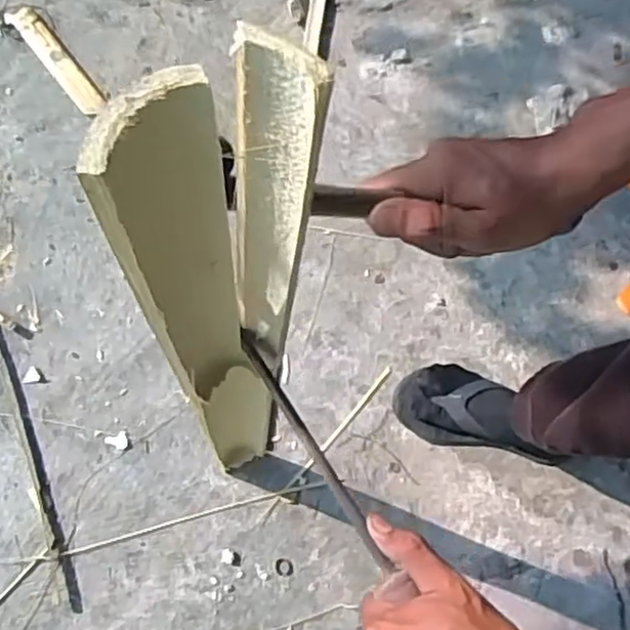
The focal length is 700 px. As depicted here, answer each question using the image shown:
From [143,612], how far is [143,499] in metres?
0.161

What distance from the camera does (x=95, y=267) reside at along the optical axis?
3.795 ft

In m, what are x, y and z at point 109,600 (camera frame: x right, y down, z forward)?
(-0.299, 0.415, 0.986)

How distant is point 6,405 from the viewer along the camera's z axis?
1061 millimetres

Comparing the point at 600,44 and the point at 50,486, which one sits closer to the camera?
the point at 50,486

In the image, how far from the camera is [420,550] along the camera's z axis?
0.413 meters

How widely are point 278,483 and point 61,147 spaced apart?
68.8 cm

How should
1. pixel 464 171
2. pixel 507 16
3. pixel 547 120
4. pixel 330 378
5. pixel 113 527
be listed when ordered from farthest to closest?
pixel 507 16
pixel 547 120
pixel 330 378
pixel 113 527
pixel 464 171

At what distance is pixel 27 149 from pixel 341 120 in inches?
21.91

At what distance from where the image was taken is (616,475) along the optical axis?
112.6 cm

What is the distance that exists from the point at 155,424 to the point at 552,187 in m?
0.812

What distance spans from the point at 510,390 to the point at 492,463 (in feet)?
0.405

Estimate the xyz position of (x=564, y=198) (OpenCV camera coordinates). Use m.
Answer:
(0.140, -0.065, 0.409)

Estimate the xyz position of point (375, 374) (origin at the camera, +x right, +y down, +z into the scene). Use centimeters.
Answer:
(9.7, 9.7, 114.0)

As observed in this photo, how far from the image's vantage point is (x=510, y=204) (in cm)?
40.6

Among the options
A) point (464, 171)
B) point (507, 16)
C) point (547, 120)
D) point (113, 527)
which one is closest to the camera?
point (464, 171)

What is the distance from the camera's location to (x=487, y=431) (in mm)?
1086

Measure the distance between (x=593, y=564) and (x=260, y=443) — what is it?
1.774 feet

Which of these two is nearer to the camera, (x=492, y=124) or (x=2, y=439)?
(x=2, y=439)

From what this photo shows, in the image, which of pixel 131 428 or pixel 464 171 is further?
pixel 131 428

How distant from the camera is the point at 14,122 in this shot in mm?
1230

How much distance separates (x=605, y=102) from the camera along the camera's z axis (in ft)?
1.325

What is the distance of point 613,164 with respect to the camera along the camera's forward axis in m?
0.399
